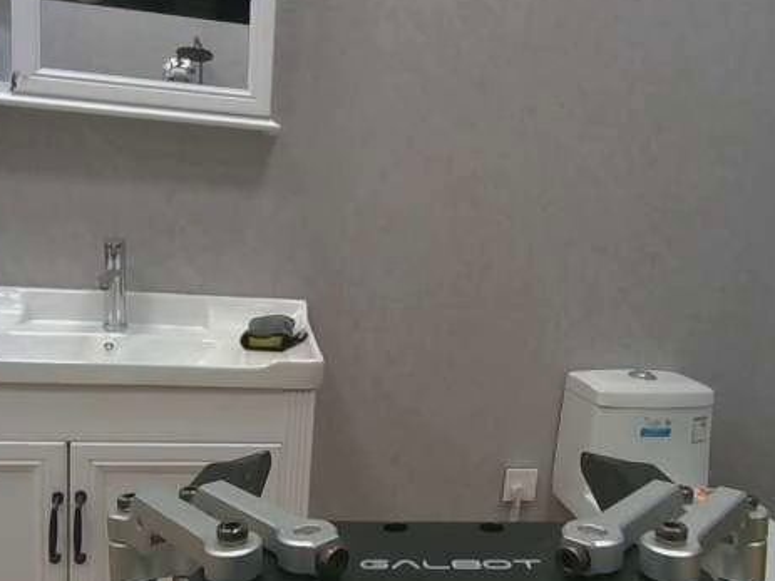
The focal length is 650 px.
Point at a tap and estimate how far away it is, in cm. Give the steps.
Location: (111, 280)
Edge pixels: (112, 238), (112, 332)
Apparent size = 332 - 238 = 94 px
True size ≈ 19.4 cm
Depth = focal length * true size / apparent size = 650 * 19.4 / 94 = 134.1 cm
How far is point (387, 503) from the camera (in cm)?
162.8
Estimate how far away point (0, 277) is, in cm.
135.1
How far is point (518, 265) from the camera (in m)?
1.588
